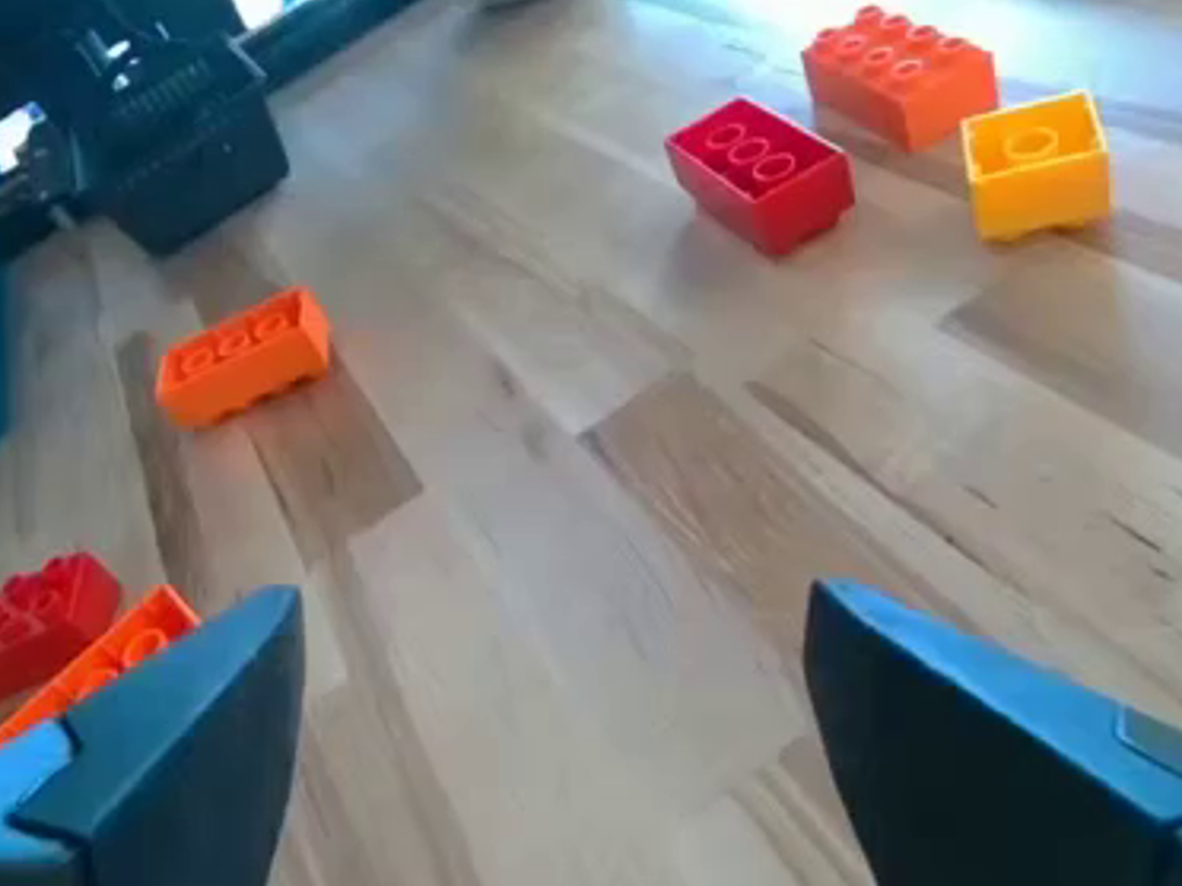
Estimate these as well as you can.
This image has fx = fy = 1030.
With the gripper camera view in mind, would the red block at pixel <760, 173> be wider than 8 centimetres?
[1] No [2] Yes
1
Tell me whether the red block at pixel <760, 173> needs to go down or up in the image to reach the orange block at pixel <262, 350>.
[1] up [2] down
2
I need the red block at pixel <760, 173> at the orange block at pixel <262, 350>. Do I move it left or right in the picture?
[1] left [2] right
1
